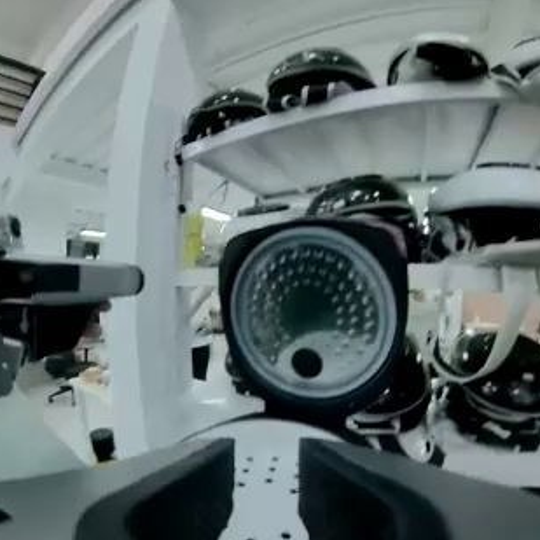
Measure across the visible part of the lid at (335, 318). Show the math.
True span ~ 25.6 cm
Opposite edges: (222, 318), (406, 318)
Span in the image = 406 - 222 = 184 px
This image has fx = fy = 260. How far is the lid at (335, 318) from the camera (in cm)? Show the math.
Depth = focal length * true span / span in the image = 260 * 25.6 / 184 = 36.2 cm
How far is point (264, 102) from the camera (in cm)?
59.4
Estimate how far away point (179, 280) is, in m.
0.827
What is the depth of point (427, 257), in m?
0.570
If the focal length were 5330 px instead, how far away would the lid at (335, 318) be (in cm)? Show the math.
Depth = focal length * true span / span in the image = 5330 * 25.6 / 184 = 741.6 cm
